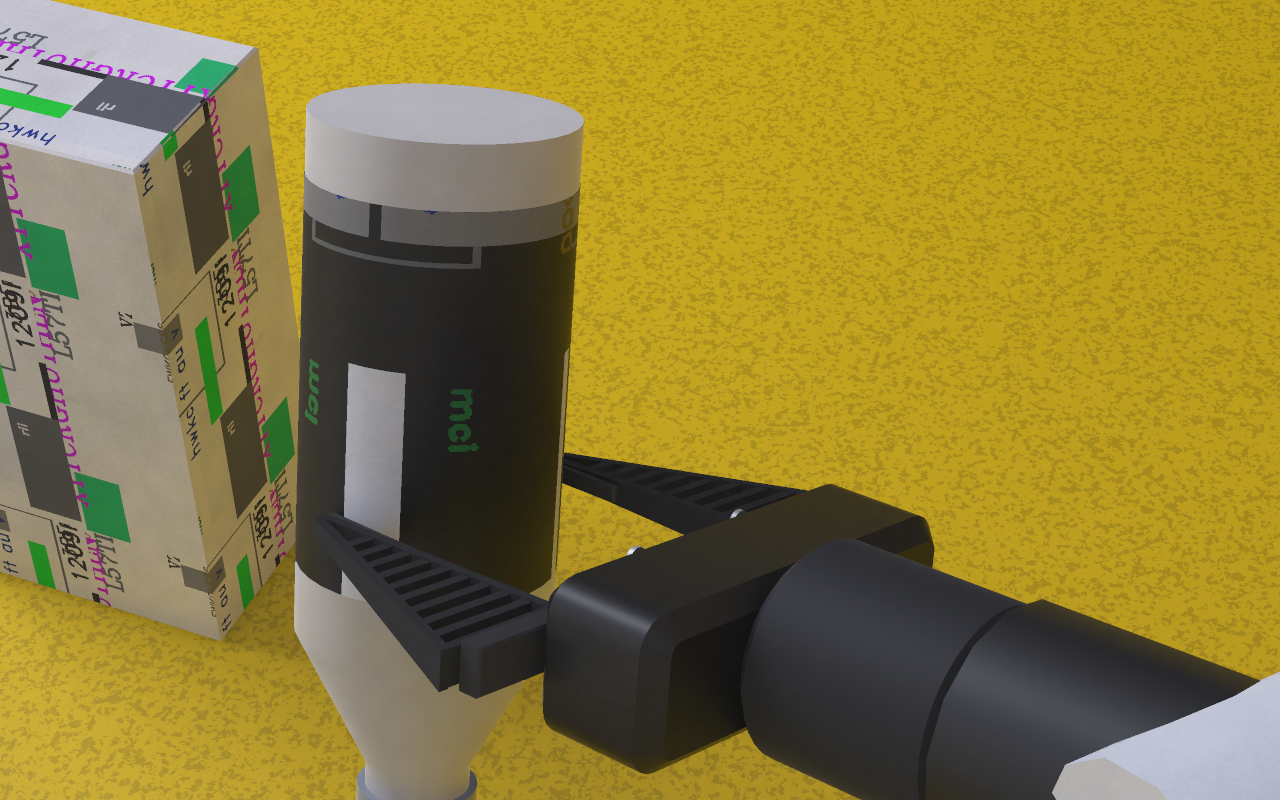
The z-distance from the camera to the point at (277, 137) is 36.4 inches.
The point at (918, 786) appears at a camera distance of 18.3 inches.
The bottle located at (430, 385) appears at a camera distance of 21.2 inches.
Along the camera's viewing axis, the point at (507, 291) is 21.1 inches out.
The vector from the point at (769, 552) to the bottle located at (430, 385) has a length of 3.4 inches.
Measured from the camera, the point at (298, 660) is 28.3 inches away.
